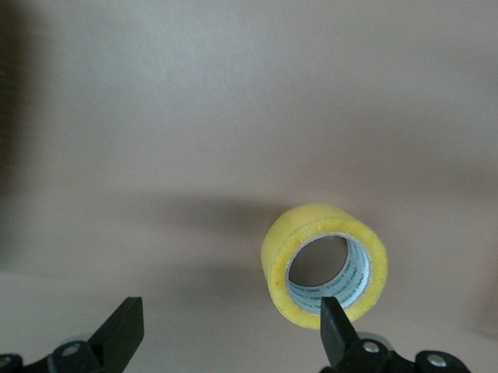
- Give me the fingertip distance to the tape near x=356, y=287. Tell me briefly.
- Around 15.3 cm to the tape.
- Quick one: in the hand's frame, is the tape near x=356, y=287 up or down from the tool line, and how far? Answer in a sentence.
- The gripper should go 3.5 cm down.
